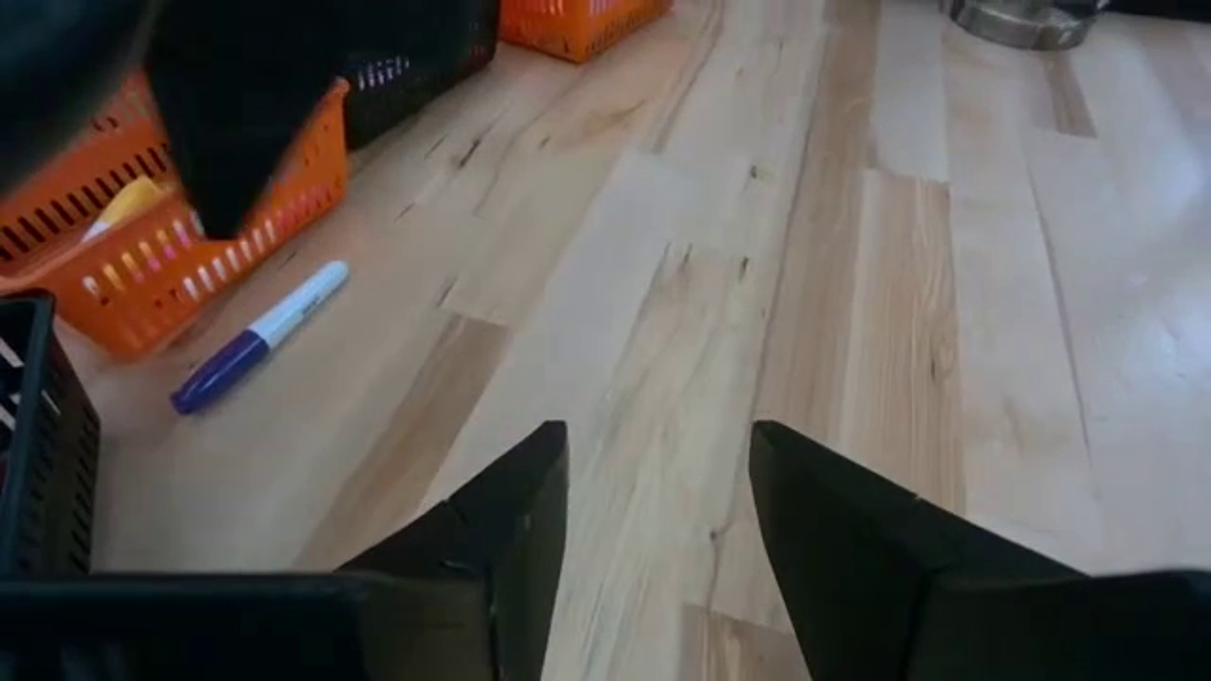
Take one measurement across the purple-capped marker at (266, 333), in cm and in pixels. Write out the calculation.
Actual size ~ 8.6 cm
Opposite edges: (176, 409), (347, 266)
Apparent size = sqrt((347 - 176)**2 + (409 - 266)**2) = 223 px
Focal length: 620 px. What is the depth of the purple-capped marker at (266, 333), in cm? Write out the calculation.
Depth = focal length * actual size / apparent size = 620 * 8.6 / 223 = 23.9 cm
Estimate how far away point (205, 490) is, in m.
0.205
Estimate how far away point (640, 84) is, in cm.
39.6
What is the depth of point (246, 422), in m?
0.223
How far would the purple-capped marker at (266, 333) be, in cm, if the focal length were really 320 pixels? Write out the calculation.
Depth = focal length * actual size / apparent size = 320 * 8.6 / 223 = 12.3 cm
